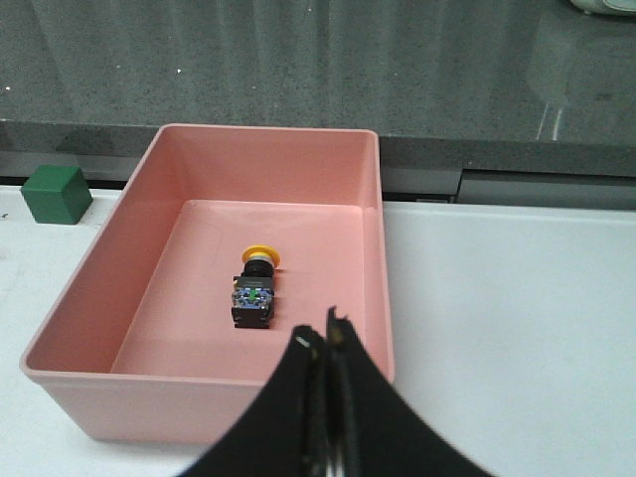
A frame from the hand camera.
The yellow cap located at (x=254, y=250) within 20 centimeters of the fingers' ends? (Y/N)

N.

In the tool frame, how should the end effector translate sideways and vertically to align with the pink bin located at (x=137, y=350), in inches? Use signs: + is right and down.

-6.4, 7.3

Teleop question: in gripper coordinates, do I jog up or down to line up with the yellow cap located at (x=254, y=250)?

down

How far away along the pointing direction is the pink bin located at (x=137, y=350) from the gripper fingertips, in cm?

27.2

